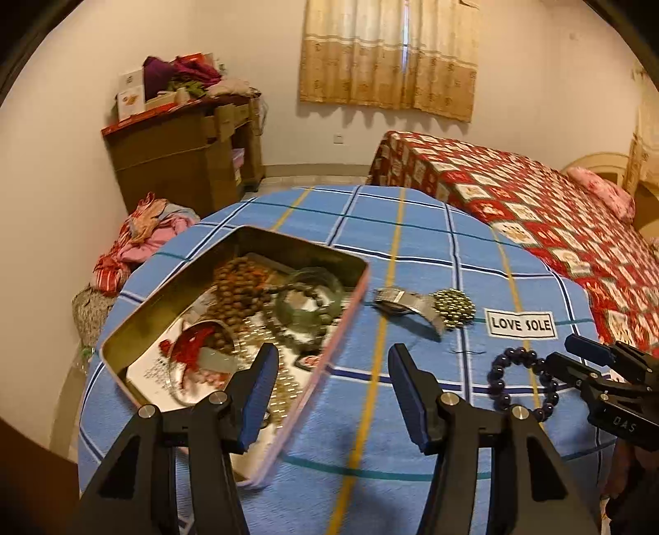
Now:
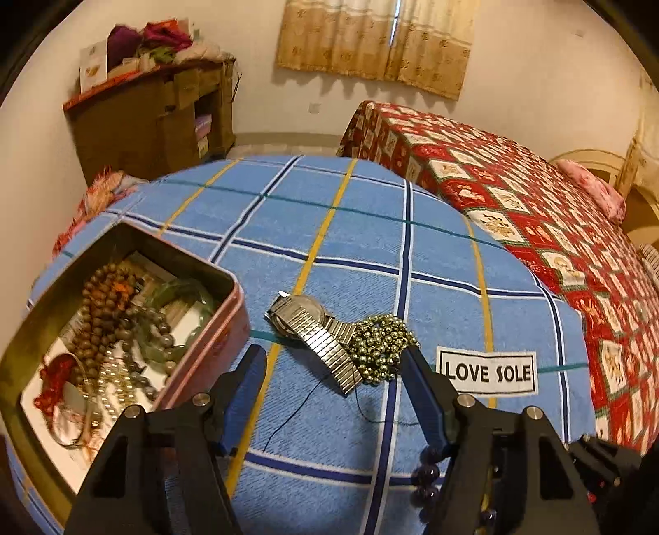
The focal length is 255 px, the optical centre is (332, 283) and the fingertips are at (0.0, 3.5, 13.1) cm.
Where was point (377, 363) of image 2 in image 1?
[451, 315]
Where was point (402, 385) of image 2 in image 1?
[467, 330]
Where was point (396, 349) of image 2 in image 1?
[461, 307]
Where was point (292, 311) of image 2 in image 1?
[394, 289]
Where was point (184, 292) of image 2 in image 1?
[309, 279]
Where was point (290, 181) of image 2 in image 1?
[361, 205]
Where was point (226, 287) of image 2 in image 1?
[353, 270]
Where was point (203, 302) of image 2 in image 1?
[331, 283]
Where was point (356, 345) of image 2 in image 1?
[437, 305]
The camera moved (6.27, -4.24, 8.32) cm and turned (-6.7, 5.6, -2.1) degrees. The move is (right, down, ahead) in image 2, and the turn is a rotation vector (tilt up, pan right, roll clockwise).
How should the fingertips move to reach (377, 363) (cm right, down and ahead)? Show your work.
Same point in image 1: (451, 315)
Lens distortion: small
Without the rotation = (451, 315) rotated by (6.7, -5.6, 2.1) degrees = (420, 288)
Parallax in y = 288 - 363 = -75 px
Pixels from centre = 288 - 283 = 5 px
Depth = (focal length * move down - pixels from centre * move ahead) / parallax = (255 * (-4.24) - 5 * 8.32) / (-75) = (-1081.2 - 41.6) / (-75) = -1122.8 / (-75) = 15.0 cm
Right of the camera: about 2.7 cm
Down from the camera: about 4.9 cm
Offset = (right, down, depth) - fingertips = (2.7, 4.9, 15.0) - (0.0, 3.5, 13.1) = (2.7, 1.4, 1.9) cm
Would the fingertips close on that exact spot? no
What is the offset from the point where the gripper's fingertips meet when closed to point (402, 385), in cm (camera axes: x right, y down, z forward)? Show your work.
Same point in image 1: (467, 330)
Lens distortion: large, but it has little effect on this depth
Without the rotation = (467, 330) rotated by (6.7, -5.6, 2.1) degrees = (434, 302)
Parallax in y = 302 - 385 = -83 px
Pixels from centre = 302 - 283 = 19 px
Depth = (focal length * move down - pixels from centre * move ahead) / parallax = (255 * (-4.24) - 19 * 8.32) / (-83) = (-1081.2 - 158.08) / (-83) = -1239.28 / (-83) = 14.9 cm
Right of the camera: about 4.5 cm
Down from the camera: about 6.5 cm
Offset = (right, down, depth) - fingertips = (4.5, 6.5, 14.9) - (0.0, 3.5, 13.1) = (4.5, 3.0, 1.8) cm
Would the fingertips close on that exact spot? no
